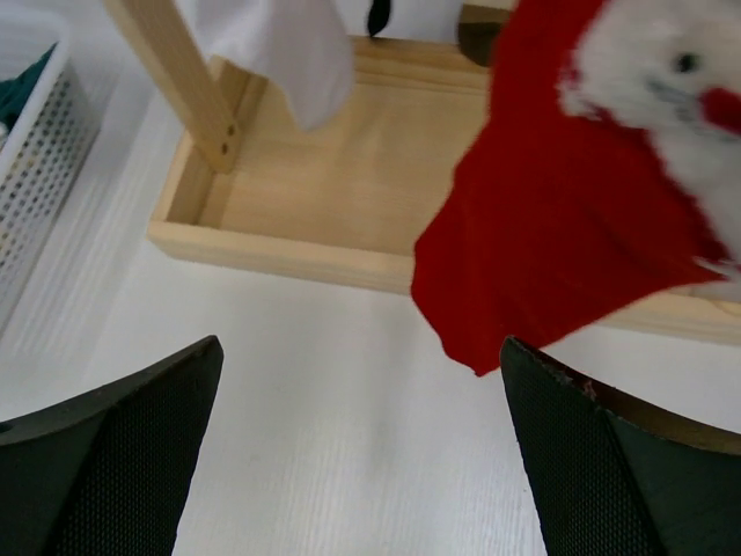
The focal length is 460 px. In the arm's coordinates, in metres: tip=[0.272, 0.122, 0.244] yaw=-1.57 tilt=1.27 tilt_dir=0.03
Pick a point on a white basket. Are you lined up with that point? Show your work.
White basket: pixel (44, 151)
Spot straight below the gripper: (386, 417)
Offset right in the image ≈ -0.296 m
Offset up in the image ≈ 0.217 m
Image right, in the arm's axes = (cos(yaw), sin(yaw)) = (cos(-1.57), sin(-1.57)) = (0.001, -1.000)
Image up, in the arm's axes = (-sin(yaw), cos(yaw)) = (1.000, 0.001)
Move = offset right · image right + offset up · image up = -0.296 · (0.001, -1.000) + 0.217 · (1.000, 0.001) = (0.217, 0.296) m
Goal = tip + move = (0.272, 0.122) + (0.217, 0.296) = (0.489, 0.418) m
Length of the move = √(0.217² + 0.296²) = 0.367 m
Lined up (within 0.02 m)? 0.367 ≥ 0.02, so no
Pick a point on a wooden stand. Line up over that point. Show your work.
Wooden stand: pixel (330, 205)
Spot straight below the gripper: (386, 417)
Offset right in the image ≈ -0.050 m
Offset up in the image ≈ 0.190 m
Image right, in the arm's axes = (cos(yaw), sin(yaw)) = (cos(-1.57), sin(-1.57)) = (0.001, -1.000)
Image up, in the arm's axes = (-sin(yaw), cos(yaw)) = (1.000, 0.001)
Move = offset right · image right + offset up · image up = -0.050 · (0.001, -1.000) + 0.190 · (1.000, 0.001) = (0.190, 0.050) m
Goal = tip + move = (0.272, 0.122) + (0.190, 0.050) = (0.462, 0.172) m
Length of the move = √(0.190² + 0.050²) = 0.196 m
Lined up before moving (within 0.02 m)? 0.196 ≥ 0.02, so no
